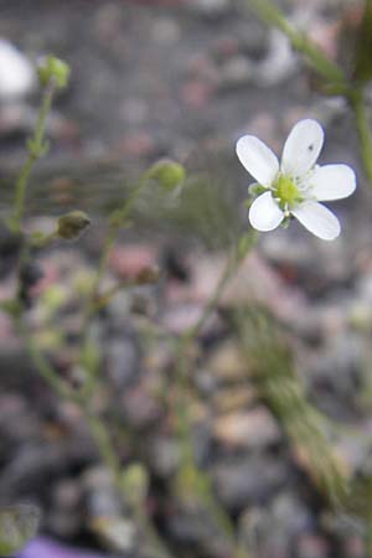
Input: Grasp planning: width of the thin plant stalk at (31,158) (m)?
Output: Best guess: 0.001 m.
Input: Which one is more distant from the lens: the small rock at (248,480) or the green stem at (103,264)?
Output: The more distant is the small rock.
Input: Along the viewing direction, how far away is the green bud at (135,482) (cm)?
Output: About 15.1 cm.
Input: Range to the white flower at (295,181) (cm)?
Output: 11.6 cm.
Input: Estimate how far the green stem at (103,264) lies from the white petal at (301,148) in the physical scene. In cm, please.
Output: Around 2.4 cm, point to point.
